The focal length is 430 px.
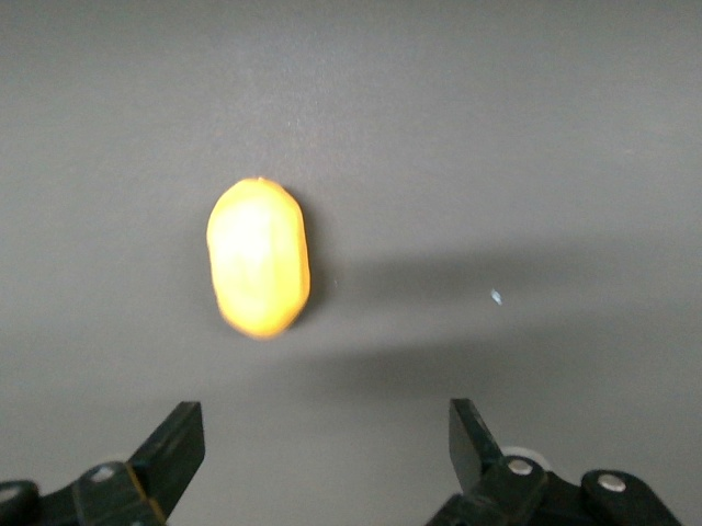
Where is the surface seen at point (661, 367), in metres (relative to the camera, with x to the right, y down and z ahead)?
(0.210, 0.068, 0.287)

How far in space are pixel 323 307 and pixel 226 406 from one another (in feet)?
0.33

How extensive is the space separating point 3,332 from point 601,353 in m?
0.41

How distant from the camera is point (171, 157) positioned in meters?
0.27

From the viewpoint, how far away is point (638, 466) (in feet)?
0.98

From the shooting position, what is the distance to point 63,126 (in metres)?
0.27

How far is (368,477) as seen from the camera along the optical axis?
0.30 metres

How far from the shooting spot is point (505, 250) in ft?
0.91

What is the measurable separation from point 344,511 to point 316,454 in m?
0.05

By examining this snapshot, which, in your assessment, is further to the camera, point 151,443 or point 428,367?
point 428,367

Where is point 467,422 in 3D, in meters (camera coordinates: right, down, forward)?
(0.035, 0.048, 0.132)

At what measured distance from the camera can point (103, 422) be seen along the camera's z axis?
30.1 centimetres

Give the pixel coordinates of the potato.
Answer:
(260, 259)

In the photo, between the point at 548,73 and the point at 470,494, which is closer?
the point at 470,494

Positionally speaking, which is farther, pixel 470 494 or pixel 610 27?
pixel 610 27

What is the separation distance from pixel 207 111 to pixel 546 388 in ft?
0.96

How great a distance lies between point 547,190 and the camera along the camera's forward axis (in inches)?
10.73

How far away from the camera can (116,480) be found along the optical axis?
0.335 feet
